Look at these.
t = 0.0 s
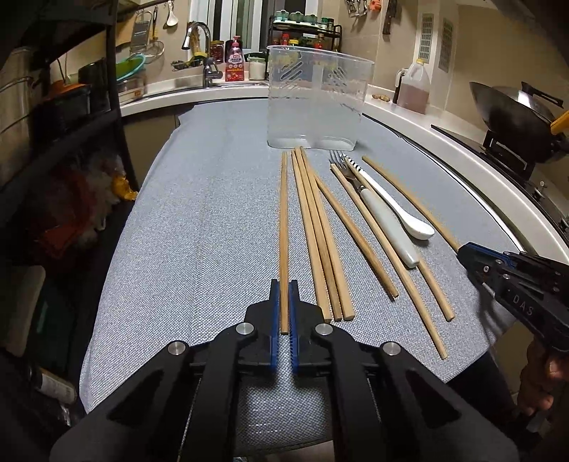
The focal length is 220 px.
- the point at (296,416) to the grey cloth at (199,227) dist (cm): 14.8
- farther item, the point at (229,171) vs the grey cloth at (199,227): point at (229,171)
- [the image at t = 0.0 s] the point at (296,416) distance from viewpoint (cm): 7.4
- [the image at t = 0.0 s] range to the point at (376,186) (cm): 22.9
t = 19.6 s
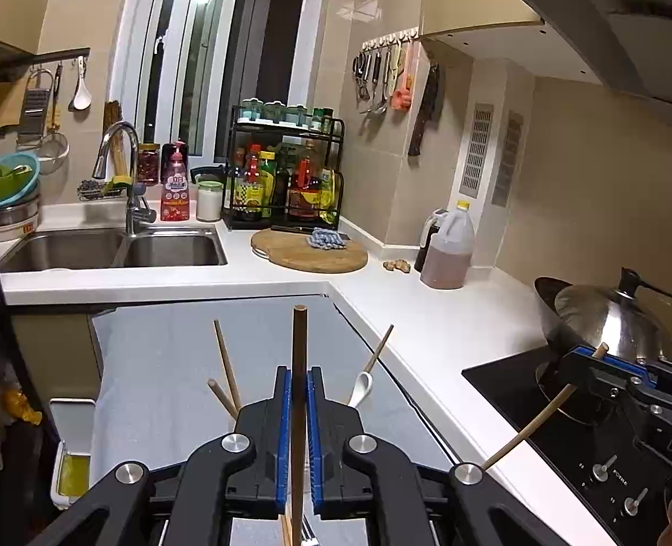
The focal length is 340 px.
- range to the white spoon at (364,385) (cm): 34.3
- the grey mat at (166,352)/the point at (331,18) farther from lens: point at (331,18)
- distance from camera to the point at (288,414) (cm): 9.0
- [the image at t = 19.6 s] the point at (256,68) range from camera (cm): 113.5
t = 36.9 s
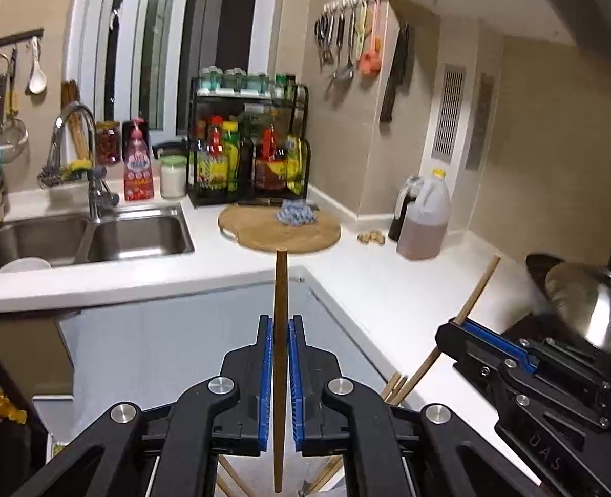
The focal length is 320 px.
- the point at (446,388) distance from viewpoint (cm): 43.1
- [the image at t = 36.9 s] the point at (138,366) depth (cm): 44.2
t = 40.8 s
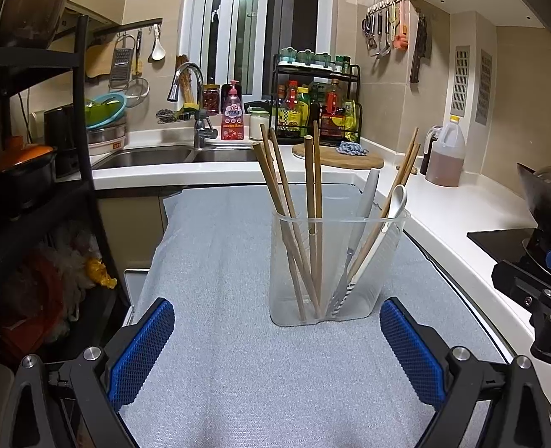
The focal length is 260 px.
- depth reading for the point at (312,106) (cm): 110.9
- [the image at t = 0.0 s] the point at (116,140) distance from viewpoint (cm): 56.6
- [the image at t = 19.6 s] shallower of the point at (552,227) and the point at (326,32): point at (552,227)
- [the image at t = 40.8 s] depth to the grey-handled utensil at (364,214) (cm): 27.2
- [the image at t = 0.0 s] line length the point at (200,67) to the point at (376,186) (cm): 124.1
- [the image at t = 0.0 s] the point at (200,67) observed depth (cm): 90.1
